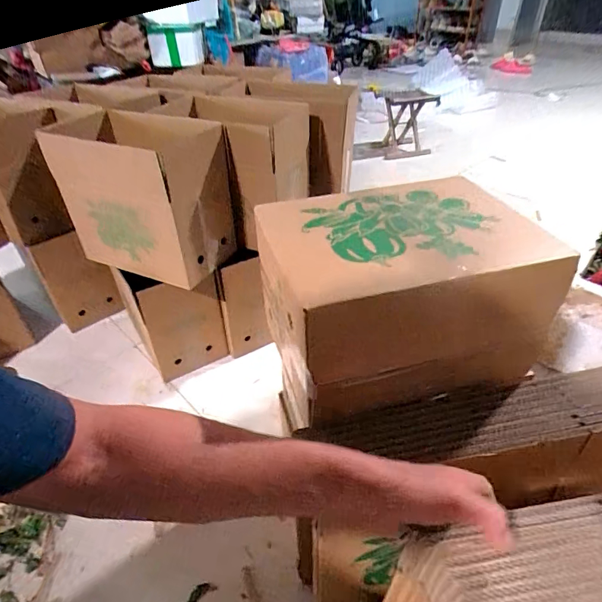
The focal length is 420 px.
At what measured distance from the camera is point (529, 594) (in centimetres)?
32.4

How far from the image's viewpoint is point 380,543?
478mm

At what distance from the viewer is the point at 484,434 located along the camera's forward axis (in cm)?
43.0

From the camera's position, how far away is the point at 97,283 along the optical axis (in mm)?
1142

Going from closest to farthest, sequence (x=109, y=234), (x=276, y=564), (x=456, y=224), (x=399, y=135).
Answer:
(x=456, y=224)
(x=276, y=564)
(x=109, y=234)
(x=399, y=135)

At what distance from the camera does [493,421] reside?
44.7 cm

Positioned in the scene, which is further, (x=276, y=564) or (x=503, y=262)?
(x=276, y=564)

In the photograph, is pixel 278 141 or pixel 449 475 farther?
pixel 278 141

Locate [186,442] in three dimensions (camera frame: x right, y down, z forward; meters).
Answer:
(-0.096, 0.118, 0.349)

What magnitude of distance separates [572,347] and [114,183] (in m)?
1.009

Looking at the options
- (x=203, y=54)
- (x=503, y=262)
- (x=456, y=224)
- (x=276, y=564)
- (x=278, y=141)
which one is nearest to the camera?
(x=503, y=262)

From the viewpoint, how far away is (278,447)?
356 mm

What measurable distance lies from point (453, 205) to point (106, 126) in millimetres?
710

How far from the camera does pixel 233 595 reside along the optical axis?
2.153 ft

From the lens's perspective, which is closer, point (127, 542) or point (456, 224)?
point (456, 224)

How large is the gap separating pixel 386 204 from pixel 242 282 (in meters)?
0.503

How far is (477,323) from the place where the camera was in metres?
0.391

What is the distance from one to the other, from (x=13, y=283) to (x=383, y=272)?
1164 mm

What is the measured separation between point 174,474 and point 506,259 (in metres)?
0.356

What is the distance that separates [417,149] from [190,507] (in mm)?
2156

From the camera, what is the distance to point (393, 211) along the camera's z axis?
1.546 ft

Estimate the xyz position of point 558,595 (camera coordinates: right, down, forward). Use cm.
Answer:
(20.0, 23.0, 32.4)

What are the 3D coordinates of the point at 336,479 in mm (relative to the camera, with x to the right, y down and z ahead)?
(30, 149, 346)
